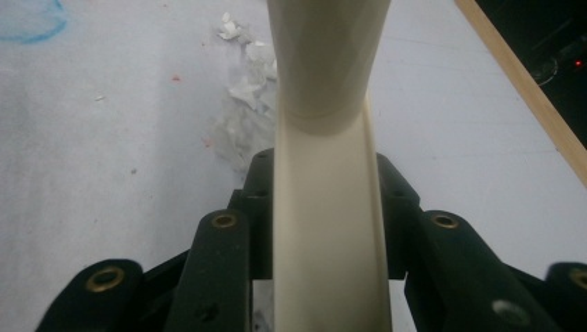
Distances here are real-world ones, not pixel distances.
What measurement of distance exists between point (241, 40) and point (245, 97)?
1.90 inches

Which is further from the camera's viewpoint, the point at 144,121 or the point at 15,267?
the point at 144,121

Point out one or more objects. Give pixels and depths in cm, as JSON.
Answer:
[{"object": "brush handle", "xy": [326, 208], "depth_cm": 7.8}]

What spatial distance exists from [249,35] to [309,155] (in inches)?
5.75

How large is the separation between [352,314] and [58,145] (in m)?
0.14

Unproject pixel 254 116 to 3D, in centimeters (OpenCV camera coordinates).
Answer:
(-2.2, -2.8, 17.0)

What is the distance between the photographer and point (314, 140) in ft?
0.30

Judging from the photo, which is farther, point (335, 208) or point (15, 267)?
point (15, 267)

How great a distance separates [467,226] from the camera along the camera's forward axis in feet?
0.23

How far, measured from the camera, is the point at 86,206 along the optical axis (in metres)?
0.12

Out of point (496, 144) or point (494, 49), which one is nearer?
point (496, 144)

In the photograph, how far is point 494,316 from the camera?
4.7 cm

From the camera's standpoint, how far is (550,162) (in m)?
0.25

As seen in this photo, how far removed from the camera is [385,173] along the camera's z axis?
0.09m

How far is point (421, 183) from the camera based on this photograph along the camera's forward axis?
0.622 feet

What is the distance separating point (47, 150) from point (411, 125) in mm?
209

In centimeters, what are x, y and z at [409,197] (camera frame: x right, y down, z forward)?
(3.2, 0.9, 8.3)

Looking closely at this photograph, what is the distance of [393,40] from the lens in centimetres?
26.1
